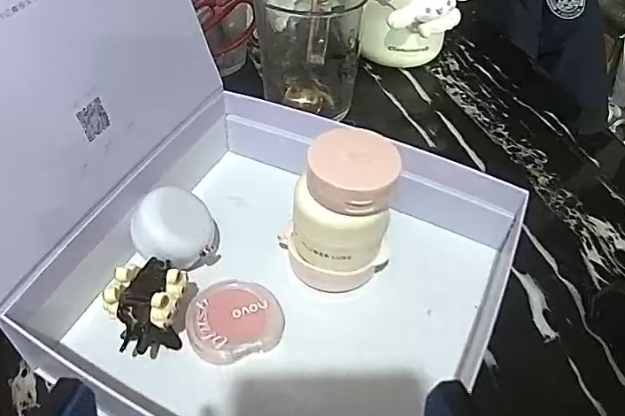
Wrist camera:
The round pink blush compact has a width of 5 centimetres.
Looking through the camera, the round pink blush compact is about 31 centimetres away.
